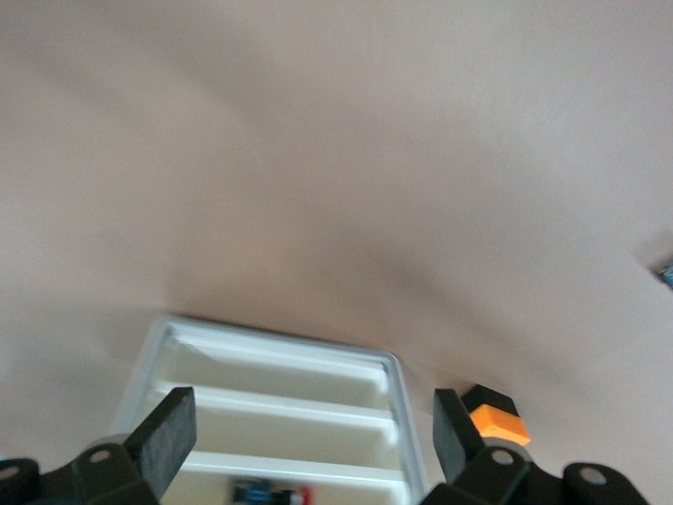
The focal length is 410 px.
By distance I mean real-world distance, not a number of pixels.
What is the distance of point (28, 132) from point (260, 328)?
293 millimetres

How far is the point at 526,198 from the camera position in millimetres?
393

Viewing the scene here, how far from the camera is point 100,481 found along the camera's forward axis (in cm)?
9.7

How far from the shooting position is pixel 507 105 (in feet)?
1.117

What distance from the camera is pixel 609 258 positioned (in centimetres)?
43.9

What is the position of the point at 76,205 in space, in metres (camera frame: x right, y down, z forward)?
(-0.249, -0.048, 0.381)

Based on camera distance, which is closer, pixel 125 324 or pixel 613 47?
pixel 613 47

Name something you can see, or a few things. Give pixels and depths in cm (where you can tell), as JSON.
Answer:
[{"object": "red button", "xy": [307, 496]}, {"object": "drawers", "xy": [273, 422], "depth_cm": 43.2}]

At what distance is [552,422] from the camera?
624mm

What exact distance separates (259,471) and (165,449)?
277 millimetres

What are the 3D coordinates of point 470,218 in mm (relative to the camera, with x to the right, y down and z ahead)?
(130, -39, 405)

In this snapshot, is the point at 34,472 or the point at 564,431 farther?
the point at 564,431

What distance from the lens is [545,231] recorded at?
1.368 ft

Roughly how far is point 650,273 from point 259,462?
1.515 feet

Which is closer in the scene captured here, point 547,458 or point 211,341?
point 211,341

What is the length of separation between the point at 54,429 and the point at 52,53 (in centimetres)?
53.5

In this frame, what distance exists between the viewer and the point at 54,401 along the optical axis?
1.815 feet

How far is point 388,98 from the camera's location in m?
0.334
